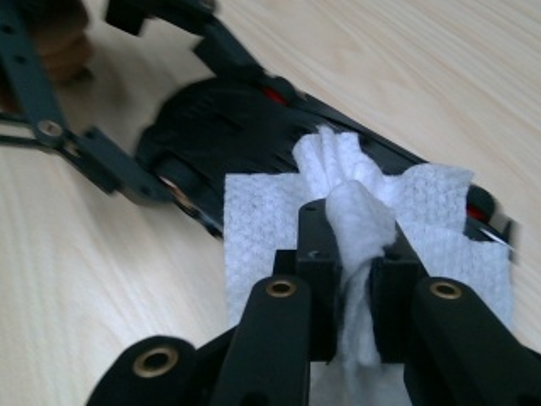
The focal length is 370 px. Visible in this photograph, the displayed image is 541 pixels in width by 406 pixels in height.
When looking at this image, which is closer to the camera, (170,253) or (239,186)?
(239,186)

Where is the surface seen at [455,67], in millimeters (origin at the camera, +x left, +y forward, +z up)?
(-108, 205, 79)

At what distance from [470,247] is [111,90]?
0.667 ft

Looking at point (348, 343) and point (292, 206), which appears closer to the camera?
point (348, 343)

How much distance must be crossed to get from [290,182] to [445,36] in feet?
0.59

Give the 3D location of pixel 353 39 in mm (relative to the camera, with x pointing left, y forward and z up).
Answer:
(-52, 226, 102)

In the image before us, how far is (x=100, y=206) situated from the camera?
17.5 cm

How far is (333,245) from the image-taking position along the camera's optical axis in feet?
0.26

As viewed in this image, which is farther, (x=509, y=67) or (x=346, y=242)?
(x=509, y=67)

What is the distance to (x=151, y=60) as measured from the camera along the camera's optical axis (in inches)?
9.05

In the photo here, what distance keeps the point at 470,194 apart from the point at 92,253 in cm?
14.8

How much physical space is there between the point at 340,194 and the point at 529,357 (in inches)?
2.08

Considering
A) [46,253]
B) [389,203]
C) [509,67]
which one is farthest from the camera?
[509,67]

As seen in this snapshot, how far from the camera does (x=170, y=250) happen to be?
0.524 ft

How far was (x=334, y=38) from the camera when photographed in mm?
228

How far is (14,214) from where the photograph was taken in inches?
6.96

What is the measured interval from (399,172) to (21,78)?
127 mm

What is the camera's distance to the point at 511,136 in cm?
17.5

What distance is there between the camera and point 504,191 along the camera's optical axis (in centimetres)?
15.9

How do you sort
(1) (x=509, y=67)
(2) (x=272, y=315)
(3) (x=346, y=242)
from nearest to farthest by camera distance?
(2) (x=272, y=315) < (3) (x=346, y=242) < (1) (x=509, y=67)

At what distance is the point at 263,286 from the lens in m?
0.07

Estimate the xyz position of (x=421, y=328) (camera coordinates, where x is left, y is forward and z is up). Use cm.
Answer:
(-2.6, 6.1, -2.2)
